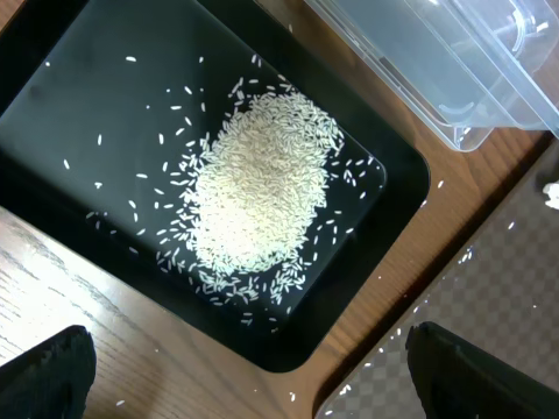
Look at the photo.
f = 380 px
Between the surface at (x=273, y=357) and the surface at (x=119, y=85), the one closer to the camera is the surface at (x=119, y=85).
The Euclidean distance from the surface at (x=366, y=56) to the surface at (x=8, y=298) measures 311 mm.
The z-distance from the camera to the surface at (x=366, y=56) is 292 mm.
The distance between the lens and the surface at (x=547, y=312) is 378 mm.
